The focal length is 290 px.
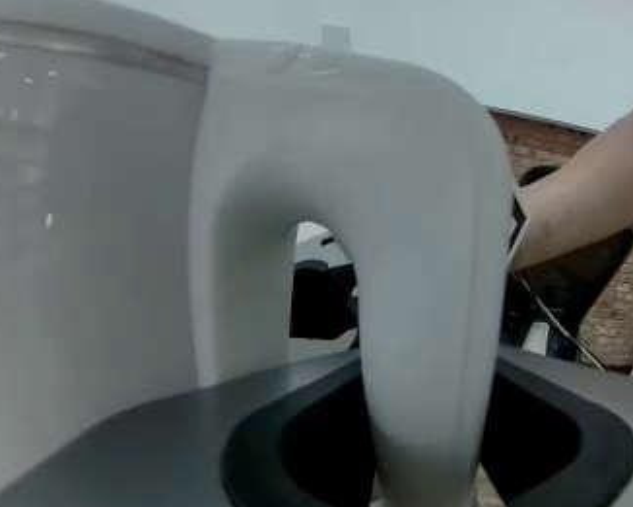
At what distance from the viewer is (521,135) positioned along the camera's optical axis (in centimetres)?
110.0

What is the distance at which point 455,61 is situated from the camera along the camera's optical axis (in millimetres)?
1051

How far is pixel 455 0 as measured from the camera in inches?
38.26

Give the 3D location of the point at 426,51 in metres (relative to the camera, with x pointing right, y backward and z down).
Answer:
(0.454, -1.095, -0.942)

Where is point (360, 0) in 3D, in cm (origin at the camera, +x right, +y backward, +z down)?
(12.8, -116.1, -126.0)

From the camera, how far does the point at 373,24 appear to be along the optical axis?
1163 millimetres

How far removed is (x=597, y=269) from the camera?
0.612 meters

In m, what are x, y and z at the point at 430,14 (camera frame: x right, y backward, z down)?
(0.462, -1.040, -1.139)

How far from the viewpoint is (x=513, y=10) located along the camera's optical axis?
0.866 meters

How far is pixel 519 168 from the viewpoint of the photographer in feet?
3.753

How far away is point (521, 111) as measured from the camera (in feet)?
3.223

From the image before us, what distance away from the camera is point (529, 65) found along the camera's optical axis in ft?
2.982
